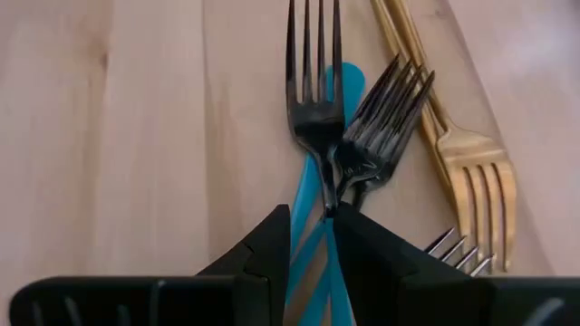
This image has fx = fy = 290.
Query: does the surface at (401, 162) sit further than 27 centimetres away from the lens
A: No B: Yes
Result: A
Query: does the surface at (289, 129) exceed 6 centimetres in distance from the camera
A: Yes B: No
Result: A
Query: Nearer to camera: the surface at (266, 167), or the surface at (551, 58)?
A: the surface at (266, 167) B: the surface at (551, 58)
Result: A
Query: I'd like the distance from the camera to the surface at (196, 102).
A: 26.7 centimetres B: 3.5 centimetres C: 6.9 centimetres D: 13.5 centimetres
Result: D
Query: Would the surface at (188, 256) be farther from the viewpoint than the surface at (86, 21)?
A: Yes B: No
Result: B
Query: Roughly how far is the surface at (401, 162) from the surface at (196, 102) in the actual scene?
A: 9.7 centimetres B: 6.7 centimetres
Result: A
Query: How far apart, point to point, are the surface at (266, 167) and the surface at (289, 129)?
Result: 2.0 centimetres
